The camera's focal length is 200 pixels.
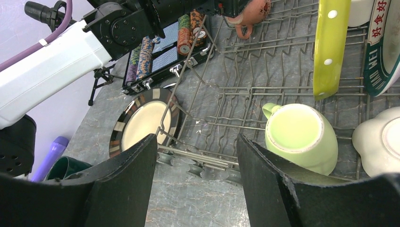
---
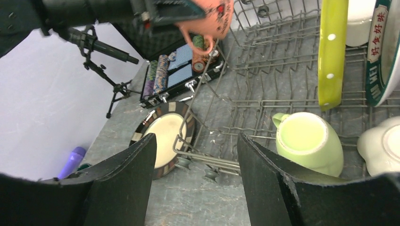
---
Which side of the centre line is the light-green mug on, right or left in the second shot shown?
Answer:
right
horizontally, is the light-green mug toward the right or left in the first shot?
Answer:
right
